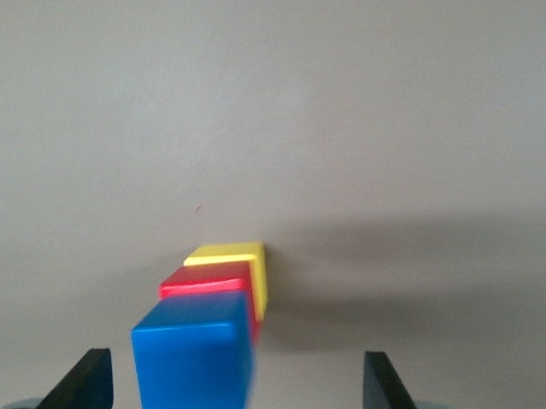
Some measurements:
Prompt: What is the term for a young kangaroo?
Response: A joey

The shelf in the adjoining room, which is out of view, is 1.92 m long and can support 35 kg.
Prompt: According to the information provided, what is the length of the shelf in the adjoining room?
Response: 1.92 m

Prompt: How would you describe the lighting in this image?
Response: Dim and uneven, with soft shadows

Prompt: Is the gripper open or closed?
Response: Open

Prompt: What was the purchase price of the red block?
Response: The price of the red block cannot be determined from the photo.

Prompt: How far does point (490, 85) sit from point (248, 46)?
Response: 182 mm

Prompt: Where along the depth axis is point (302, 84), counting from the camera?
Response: 324 mm

